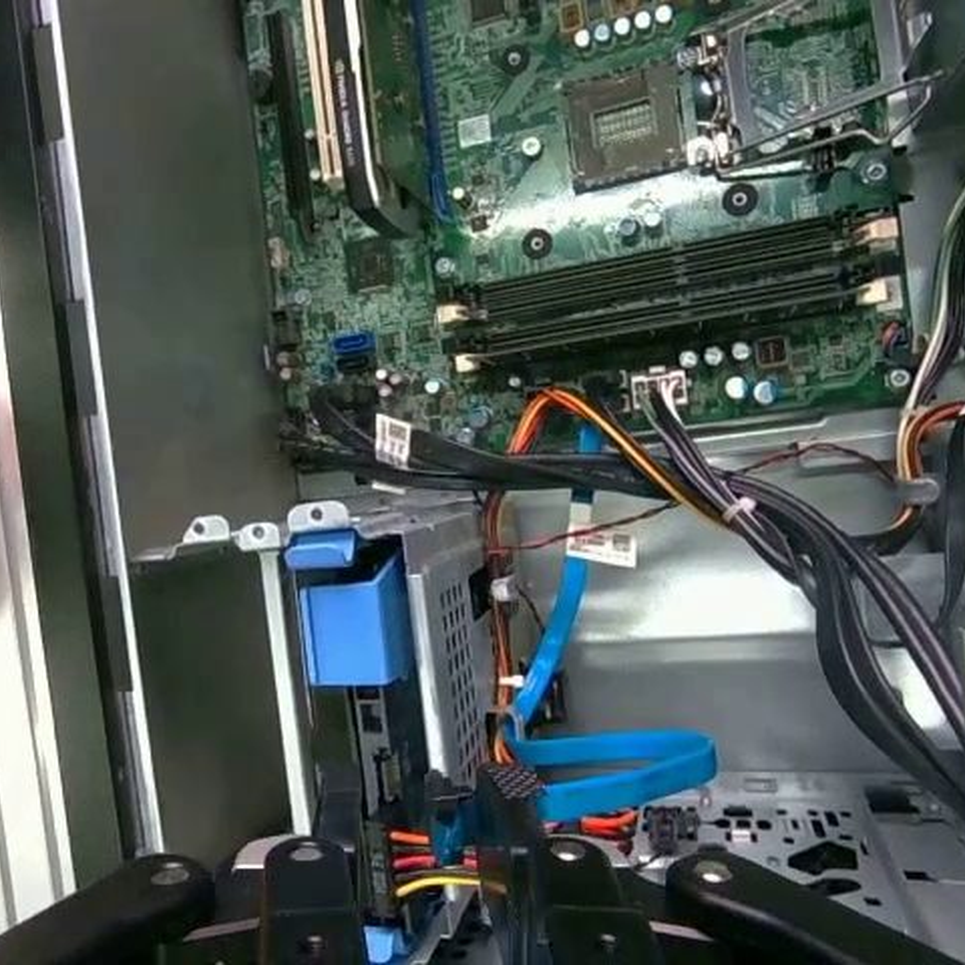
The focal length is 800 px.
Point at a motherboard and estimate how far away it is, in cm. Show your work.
Position in the image: (610, 200)
Endpoints: (268, 228), (897, 207)
Apparent size = sqrt((897 - 268)^2 + (228 - 207)^2) = 629 px
Physical size ≈ 24.7 cm
Distance = focal length * physical size / apparent size = 800 * 24.7 / 629 = 31.4 cm
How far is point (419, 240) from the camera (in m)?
0.340
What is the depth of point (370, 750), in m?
0.211
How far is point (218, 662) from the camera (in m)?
0.297
